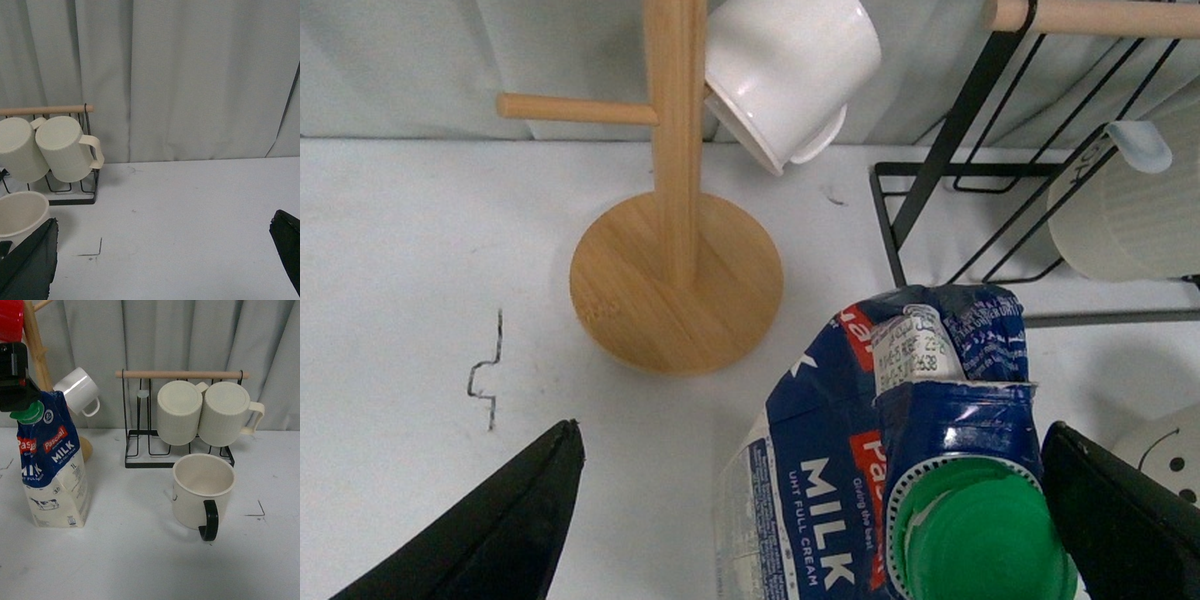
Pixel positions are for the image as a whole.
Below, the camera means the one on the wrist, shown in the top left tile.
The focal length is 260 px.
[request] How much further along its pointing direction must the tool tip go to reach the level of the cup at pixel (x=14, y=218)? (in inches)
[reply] 9in
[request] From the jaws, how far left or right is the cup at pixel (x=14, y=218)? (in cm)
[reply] left: 20cm
